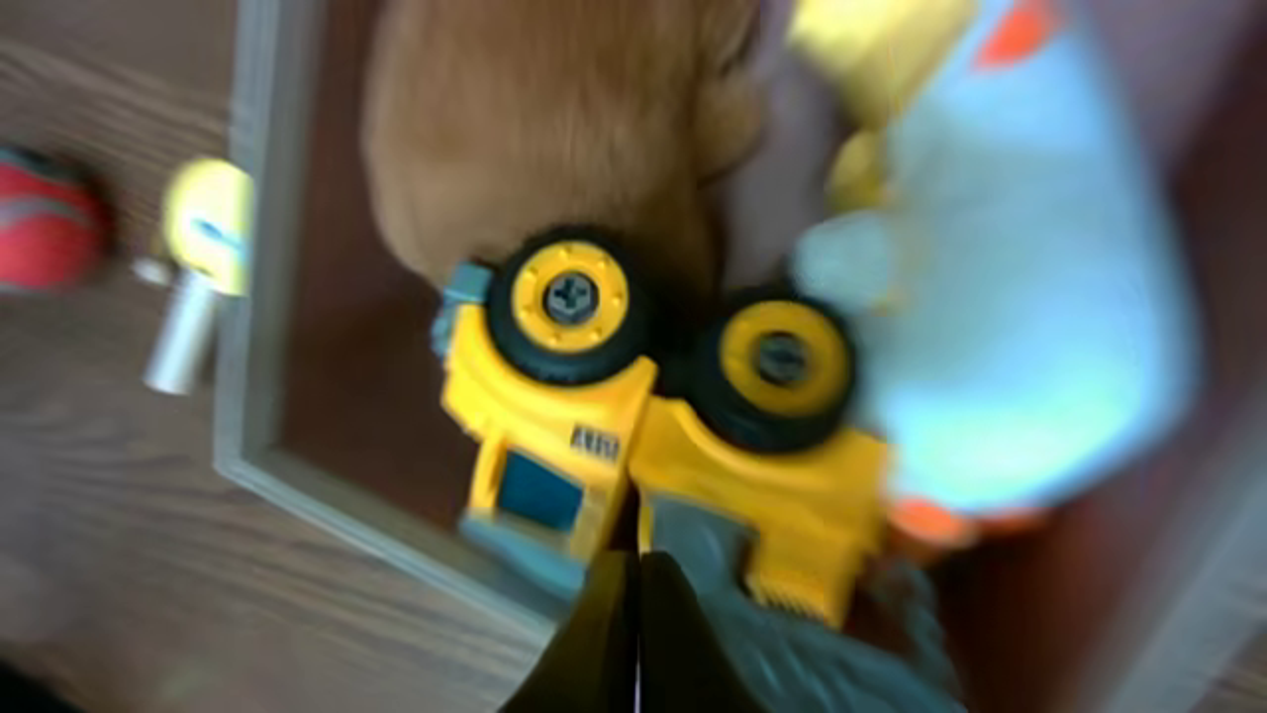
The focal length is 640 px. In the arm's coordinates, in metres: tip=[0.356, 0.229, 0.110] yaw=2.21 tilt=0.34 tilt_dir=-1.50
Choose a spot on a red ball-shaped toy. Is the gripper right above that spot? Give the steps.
Red ball-shaped toy: pixel (50, 208)
Going straight down, the gripper lands at: (671, 501)
Error right in the image ≈ -0.264 m
Error up in the image ≈ 0.050 m
Image right, in the arm's axes = (cos(yaw), sin(yaw)) = (cos(2.21), sin(2.21)) = (-0.597, 0.803)
Image up, in the arm's axes = (-sin(yaw), cos(yaw)) = (-0.803, -0.597)
Move = error right × image right + error up × image up = -0.264 × (-0.597, 0.803) + 0.050 × (-0.803, -0.597) = (0.117, -0.242) m
Target = tip + move = (0.356, 0.229) + (0.117, -0.242) = (0.473, -0.013) m
Distance to move = √(0.117² + (-0.242)²) = 0.269 m
Lined up (within 0.02 m)? 0.269 ≥ 0.02, so no
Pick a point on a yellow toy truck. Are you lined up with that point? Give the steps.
Yellow toy truck: pixel (727, 442)
Going straight down, the gripper lands at: (671, 501)
Error right in the image ≈ 0.008 m
Error up in the image ≈ 0.011 m
Image right, in the arm's axes = (cos(yaw), sin(yaw)) = (cos(2.21), sin(2.21)) = (-0.597, 0.803)
Image up, in the arm's axes = (-sin(yaw), cos(yaw)) = (-0.803, -0.597)
Move = error right × image right + error up × image up = 0.008 × (-0.597, 0.803) + 0.011 × (-0.803, -0.597) = (-0.014, 0.000) m
Target = tip + move = (0.356, 0.229) + (-0.014, 0.000) = (0.342, 0.229) m
Distance to move = √((-0.014)² + 0.000²) = 0.014 m
Lined up (within 0.02 m)? 0.014 < 0.02, so yes
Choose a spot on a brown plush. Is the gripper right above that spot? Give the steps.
Brown plush: pixel (561, 109)
Going straight down, the gripper lands at: (671, 501)
Error right in the image ≈ -0.030 m
Error up in the image ≈ 0.073 m
Image right, in the arm's axes = (cos(yaw), sin(yaw)) = (cos(2.21), sin(2.21)) = (-0.597, 0.803)
Image up, in the arm's axes = (-sin(yaw), cos(yaw)) = (-0.803, -0.597)
Move = error right × image right + error up × image up = -0.030 × (-0.597, 0.803) + 0.073 × (-0.803, -0.597) = (-0.041, -0.068) m
Target = tip + move = (0.356, 0.229) + (-0.041, -0.068) = (0.315, 0.161) m
Distance to move = √((-0.041)² + (-0.068)²) = 0.079 m
Lined up (within 0.02 m)? 0.079 ≥ 0.02, so no
